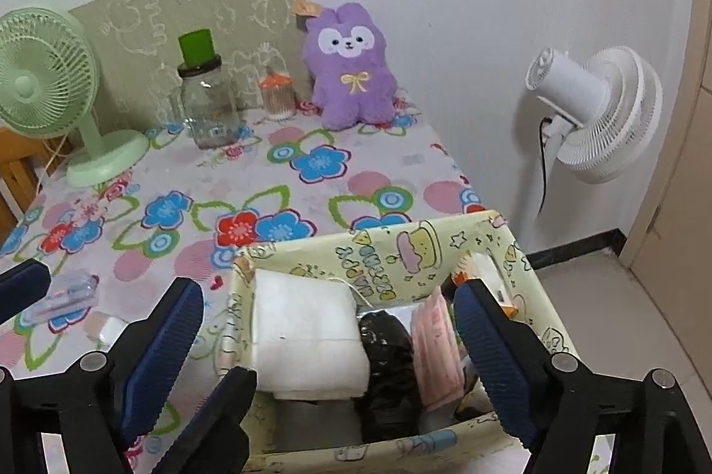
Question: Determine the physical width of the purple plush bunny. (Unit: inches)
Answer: 4.9 inches.

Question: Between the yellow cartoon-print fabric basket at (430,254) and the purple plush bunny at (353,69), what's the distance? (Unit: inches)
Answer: 15.0 inches.

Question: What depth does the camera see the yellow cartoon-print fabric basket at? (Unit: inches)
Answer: 10.8 inches.

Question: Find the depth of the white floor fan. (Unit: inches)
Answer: 22.5 inches.

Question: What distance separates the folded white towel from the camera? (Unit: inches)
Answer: 8.9 inches.

